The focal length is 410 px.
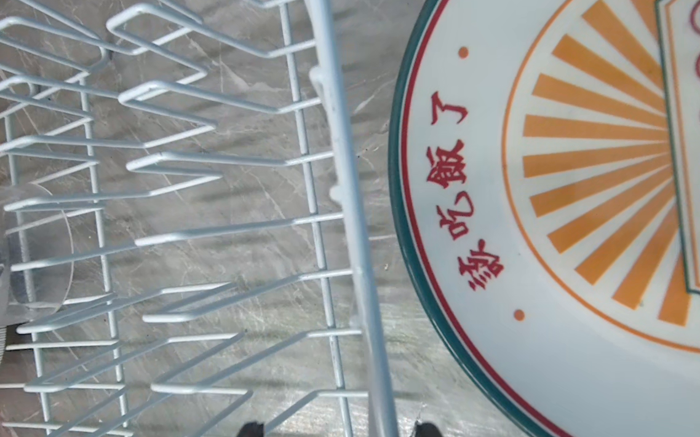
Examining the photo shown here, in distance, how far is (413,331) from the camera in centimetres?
20.2

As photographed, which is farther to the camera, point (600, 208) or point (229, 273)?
point (229, 273)

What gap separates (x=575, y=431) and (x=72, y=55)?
1.159 feet

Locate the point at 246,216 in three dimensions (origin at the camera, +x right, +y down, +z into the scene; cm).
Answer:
(-5.9, -0.2, 23.6)

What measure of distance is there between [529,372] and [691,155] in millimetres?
83

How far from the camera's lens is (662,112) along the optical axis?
0.436 ft

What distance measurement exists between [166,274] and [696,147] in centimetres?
26.7

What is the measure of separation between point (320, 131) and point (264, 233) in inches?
2.47

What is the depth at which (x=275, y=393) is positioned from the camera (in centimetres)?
23.5

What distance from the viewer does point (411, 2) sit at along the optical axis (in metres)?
0.193

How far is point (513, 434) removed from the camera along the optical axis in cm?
18.7

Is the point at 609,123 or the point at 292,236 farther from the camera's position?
the point at 292,236

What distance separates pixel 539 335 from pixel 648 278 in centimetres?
3.8

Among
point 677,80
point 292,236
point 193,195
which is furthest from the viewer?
point 193,195

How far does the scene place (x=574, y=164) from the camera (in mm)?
144

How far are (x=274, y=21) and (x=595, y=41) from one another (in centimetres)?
15.6

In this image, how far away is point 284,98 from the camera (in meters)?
0.222

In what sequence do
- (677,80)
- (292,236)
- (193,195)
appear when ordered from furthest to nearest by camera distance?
(193,195), (292,236), (677,80)

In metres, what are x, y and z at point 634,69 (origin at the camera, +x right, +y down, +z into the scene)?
(0.093, -0.046, 0.135)

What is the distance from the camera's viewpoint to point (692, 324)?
13.4 cm

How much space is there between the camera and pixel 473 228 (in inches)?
6.02

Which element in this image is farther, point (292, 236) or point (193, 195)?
point (193, 195)

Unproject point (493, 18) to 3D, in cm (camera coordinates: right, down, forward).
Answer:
(5.0, -6.5, 14.3)
